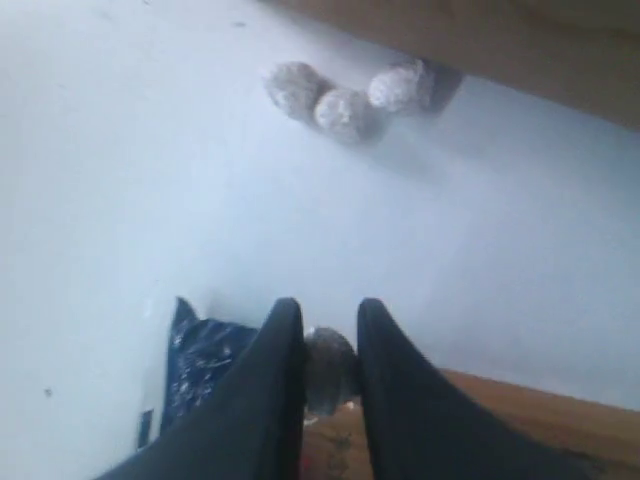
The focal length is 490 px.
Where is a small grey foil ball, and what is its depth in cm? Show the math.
Position in the image: (401, 89)
Edge pixels: (369, 86), (432, 86)
Size in pixels = 432 − 369 = 63 px
Physical size ≈ 1.9 cm
Distance from the camera = focal length × physical size ÷ size in pixels = 490 × 1.9 ÷ 63 = 14.8 cm
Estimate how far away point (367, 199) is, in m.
0.156
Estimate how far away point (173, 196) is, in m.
0.174
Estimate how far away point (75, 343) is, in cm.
18.4
